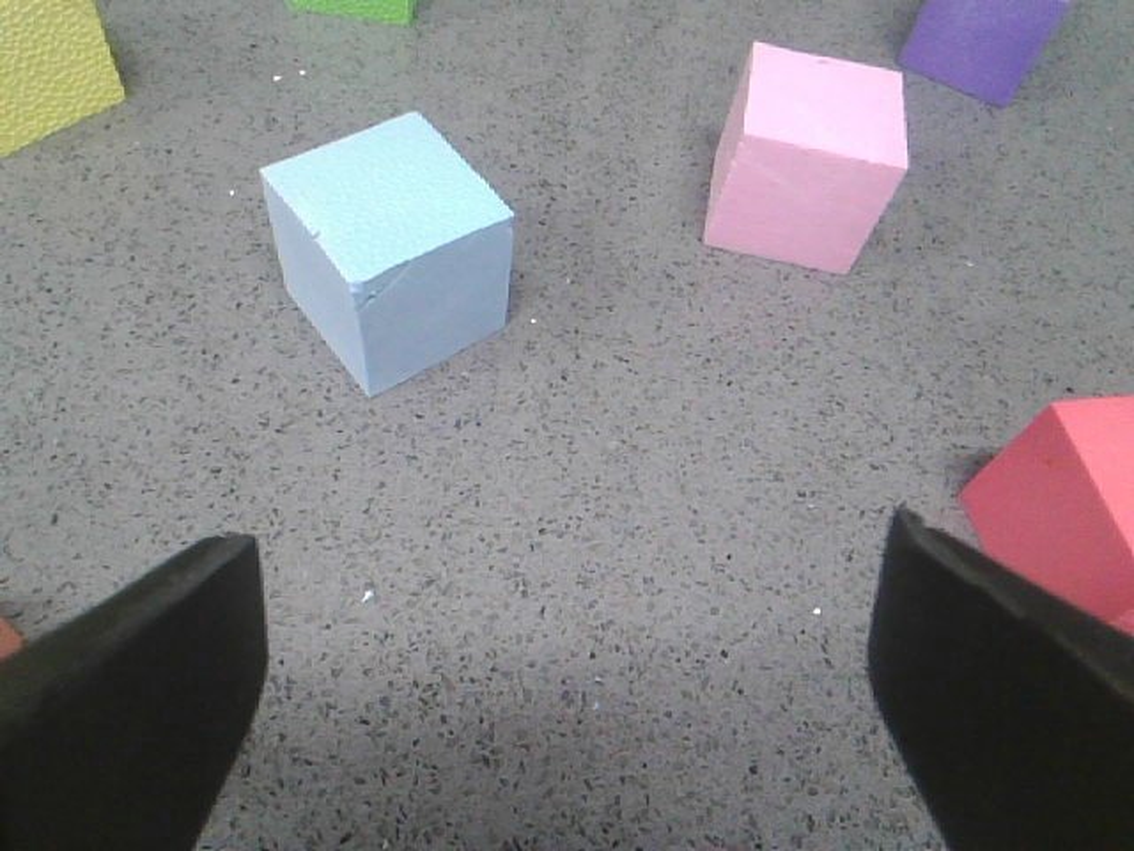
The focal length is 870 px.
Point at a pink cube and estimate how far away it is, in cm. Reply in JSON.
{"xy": [812, 160], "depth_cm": 32.5}
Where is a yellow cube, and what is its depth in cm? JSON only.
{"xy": [57, 62], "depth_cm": 34.5}
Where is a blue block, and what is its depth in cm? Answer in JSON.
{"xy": [392, 231], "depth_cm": 27.2}
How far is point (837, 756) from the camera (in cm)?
25.6
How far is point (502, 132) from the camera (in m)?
0.396
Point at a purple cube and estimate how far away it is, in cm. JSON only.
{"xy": [978, 45], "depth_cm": 43.5}
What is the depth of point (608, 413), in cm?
31.5
